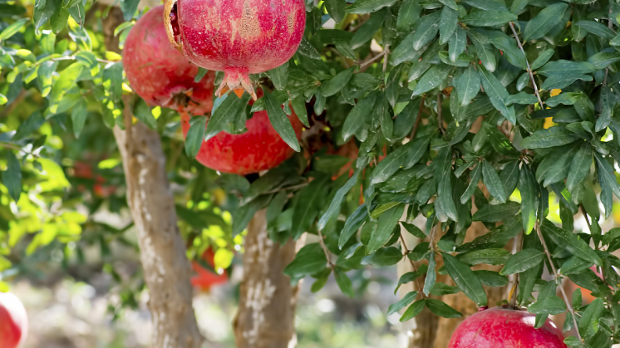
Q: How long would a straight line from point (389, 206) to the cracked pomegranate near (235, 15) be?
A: 19.8 cm
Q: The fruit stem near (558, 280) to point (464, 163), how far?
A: 10.8 cm
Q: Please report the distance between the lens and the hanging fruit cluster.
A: 93.9 cm
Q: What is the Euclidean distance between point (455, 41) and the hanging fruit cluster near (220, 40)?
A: 15.8 cm
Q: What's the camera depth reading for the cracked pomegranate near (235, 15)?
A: 93.4 cm
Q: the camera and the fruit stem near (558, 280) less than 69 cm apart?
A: no
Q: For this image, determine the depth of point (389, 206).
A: 103.9 cm
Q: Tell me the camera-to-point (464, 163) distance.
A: 103.2 cm
